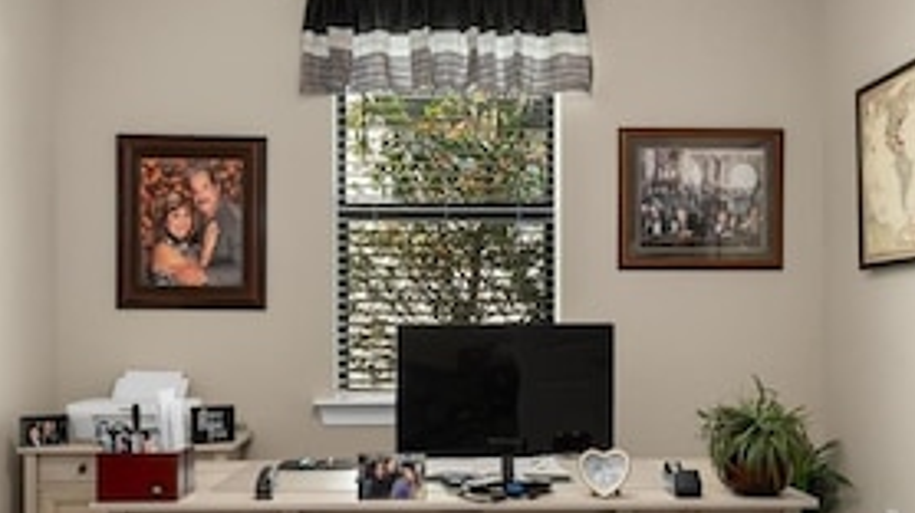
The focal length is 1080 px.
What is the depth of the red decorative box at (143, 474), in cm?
264.8
